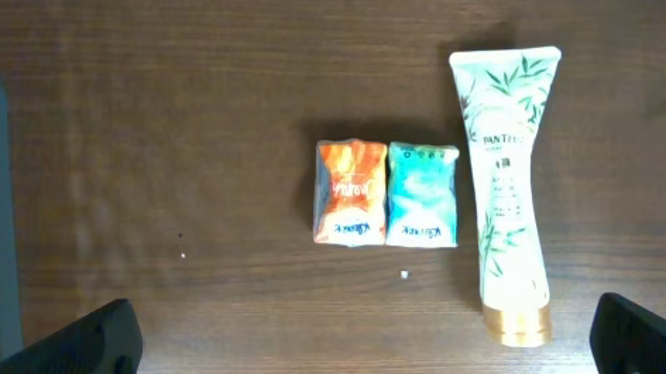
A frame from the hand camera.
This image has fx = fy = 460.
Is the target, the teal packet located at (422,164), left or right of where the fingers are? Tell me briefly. Right, judging by the image.
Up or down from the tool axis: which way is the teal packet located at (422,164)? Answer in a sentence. Move down.
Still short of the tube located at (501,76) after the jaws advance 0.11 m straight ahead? Yes.
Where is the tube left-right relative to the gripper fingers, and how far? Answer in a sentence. That's 0.093 m right.
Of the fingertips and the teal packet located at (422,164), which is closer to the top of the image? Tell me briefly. The teal packet located at (422,164) is nearer the top of the image than the fingertips.
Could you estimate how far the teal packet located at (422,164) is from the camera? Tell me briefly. About 0.325 m from the camera.
